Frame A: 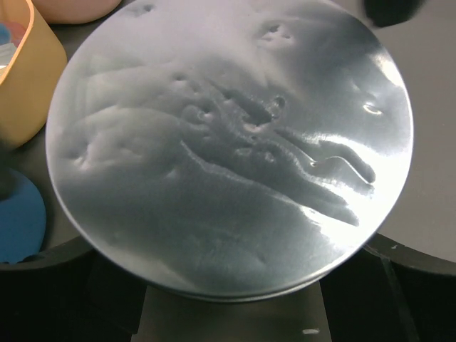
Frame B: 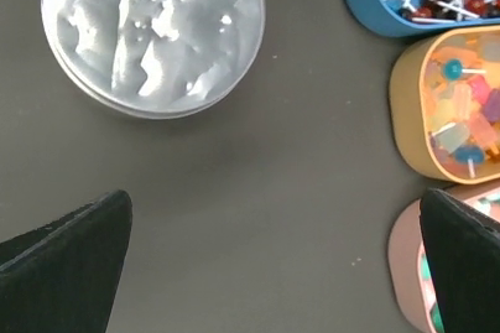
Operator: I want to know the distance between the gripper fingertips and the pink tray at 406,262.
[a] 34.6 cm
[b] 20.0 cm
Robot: b
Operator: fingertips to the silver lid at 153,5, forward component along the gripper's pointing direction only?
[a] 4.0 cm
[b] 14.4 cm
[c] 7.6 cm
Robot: c
